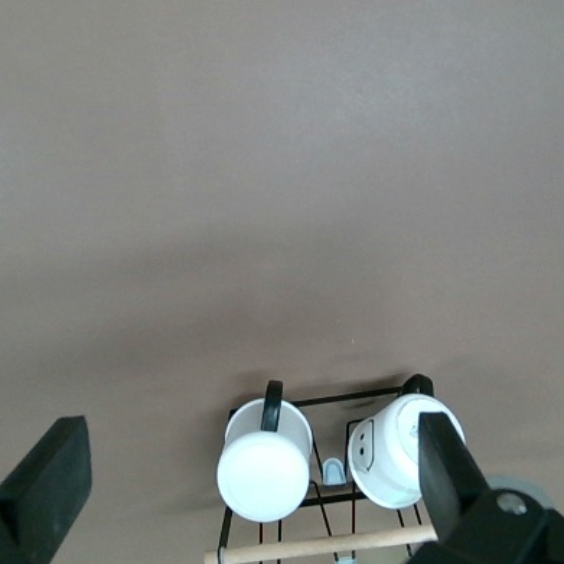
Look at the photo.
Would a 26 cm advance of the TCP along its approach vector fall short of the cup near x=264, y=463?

yes

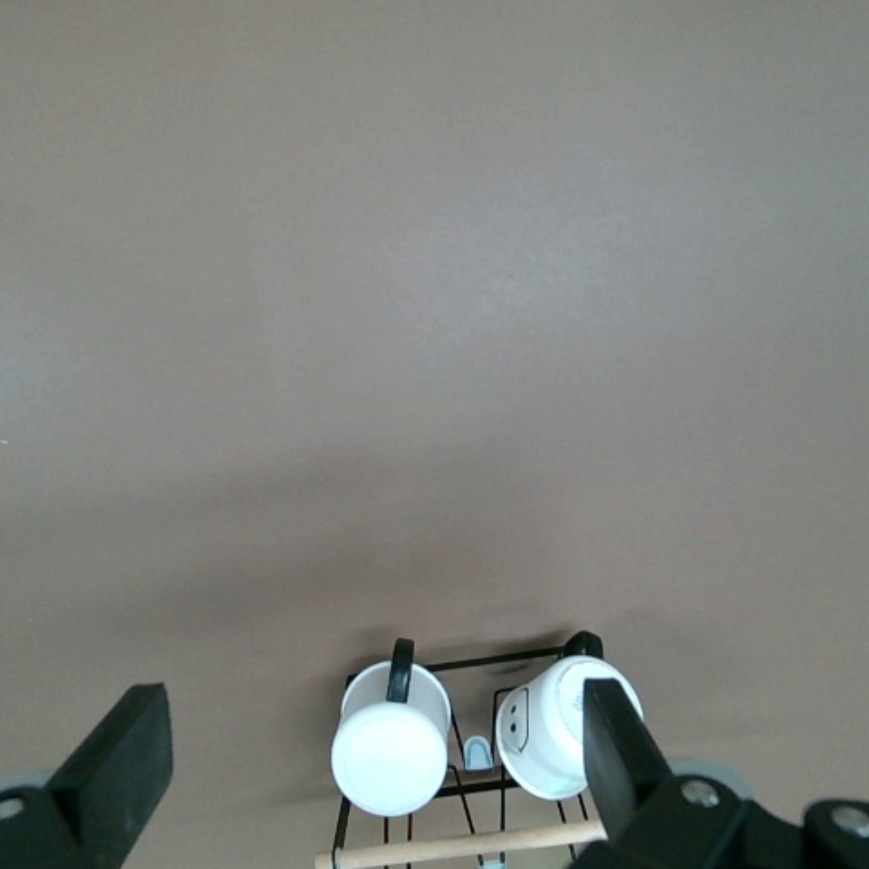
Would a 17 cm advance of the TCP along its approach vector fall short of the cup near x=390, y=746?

yes

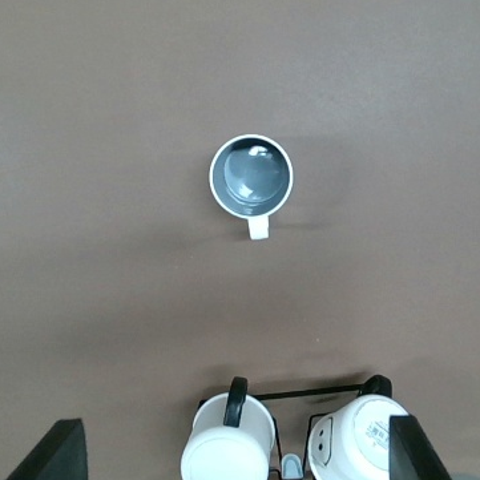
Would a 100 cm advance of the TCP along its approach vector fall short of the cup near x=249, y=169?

no

